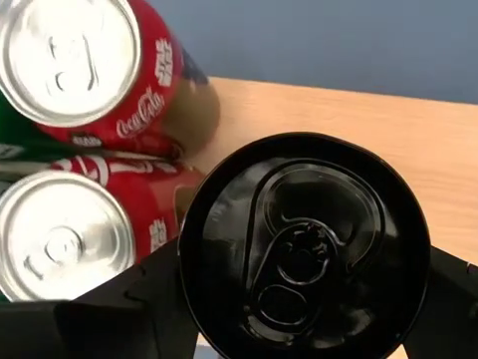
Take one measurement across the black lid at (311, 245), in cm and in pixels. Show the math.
Physical size ≈ 6.0 cm
Edge pixels: (179, 247), (429, 244)
Apparent size = √((429 - 179)² + (247 - 244)²) = 250 px
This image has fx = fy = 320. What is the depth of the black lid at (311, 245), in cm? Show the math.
Distance = focal length · physical size / apparent size = 320 · 6.0 / 250 = 7.7 cm
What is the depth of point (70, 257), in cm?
12.7
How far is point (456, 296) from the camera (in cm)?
6.5
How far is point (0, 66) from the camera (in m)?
0.12
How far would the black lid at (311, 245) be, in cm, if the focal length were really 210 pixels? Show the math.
Distance = focal length · physical size / apparent size = 210 · 6.0 / 250 = 5.0 cm
